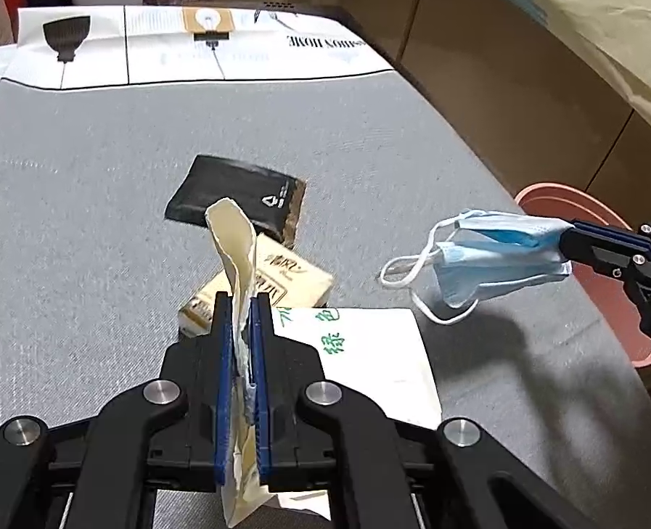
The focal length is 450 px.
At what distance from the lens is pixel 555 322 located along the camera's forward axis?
29.6 cm

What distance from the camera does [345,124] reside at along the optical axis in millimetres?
398

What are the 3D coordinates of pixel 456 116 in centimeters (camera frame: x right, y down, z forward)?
(29.0, -30.3, 89.3)

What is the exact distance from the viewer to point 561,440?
24.2cm

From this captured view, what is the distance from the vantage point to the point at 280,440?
0.071m

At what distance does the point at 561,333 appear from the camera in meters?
0.290

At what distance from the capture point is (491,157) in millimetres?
826

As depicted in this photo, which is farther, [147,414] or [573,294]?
[573,294]

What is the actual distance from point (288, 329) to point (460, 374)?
130mm

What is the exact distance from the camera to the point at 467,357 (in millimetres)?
270

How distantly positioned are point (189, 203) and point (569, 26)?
0.582 meters

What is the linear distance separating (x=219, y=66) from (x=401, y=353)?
0.358 m

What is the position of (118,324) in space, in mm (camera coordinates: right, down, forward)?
(-110, 36, 224)

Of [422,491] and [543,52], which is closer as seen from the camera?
[422,491]

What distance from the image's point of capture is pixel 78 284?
9.01 inches

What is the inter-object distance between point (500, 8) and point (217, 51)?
573mm

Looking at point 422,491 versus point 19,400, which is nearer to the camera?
point 422,491
